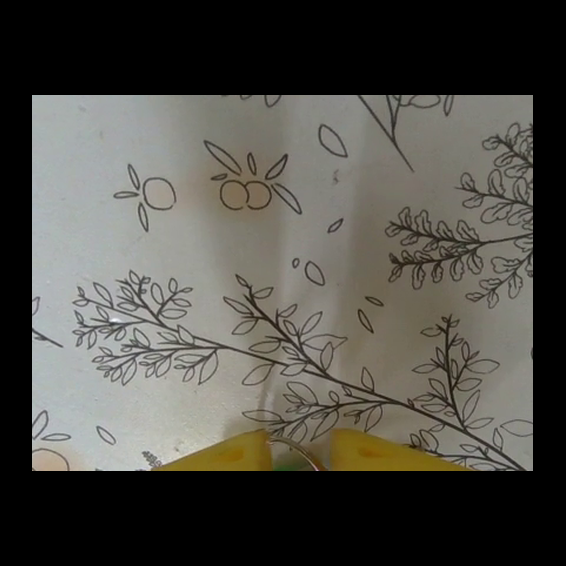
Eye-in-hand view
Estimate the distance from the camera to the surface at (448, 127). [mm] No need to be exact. 76 mm
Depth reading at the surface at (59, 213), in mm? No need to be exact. 80 mm
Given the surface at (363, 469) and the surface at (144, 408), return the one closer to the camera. the surface at (363, 469)
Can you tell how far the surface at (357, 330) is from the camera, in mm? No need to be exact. 89 mm
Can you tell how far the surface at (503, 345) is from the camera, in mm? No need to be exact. 92 mm
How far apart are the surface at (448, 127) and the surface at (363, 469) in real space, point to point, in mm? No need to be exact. 58 mm
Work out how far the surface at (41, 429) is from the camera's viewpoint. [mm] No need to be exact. 96 mm
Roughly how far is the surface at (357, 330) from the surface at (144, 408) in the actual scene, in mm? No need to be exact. 46 mm
